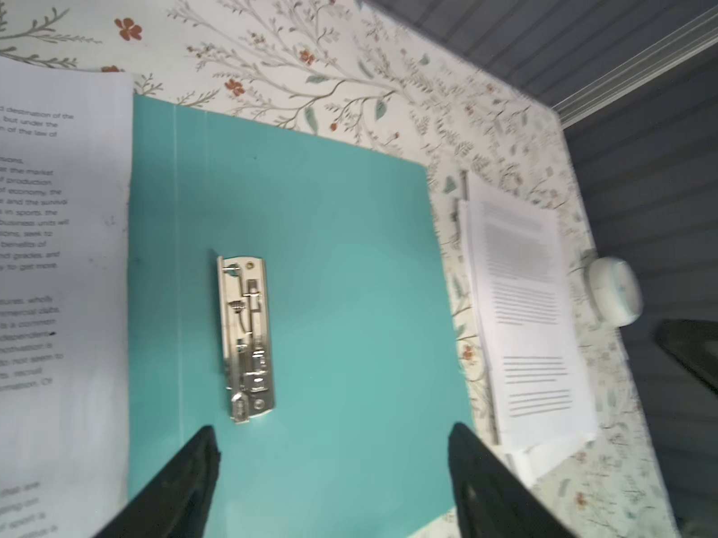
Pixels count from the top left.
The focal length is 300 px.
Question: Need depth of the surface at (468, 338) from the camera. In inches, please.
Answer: 13.1 in

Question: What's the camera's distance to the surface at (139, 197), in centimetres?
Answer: 17.8 cm

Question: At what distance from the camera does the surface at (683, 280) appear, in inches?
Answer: 22.1 in

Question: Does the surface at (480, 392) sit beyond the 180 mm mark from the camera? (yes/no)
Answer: yes

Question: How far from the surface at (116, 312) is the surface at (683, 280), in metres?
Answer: 0.791 m

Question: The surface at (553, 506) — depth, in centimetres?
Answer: 35.3 cm

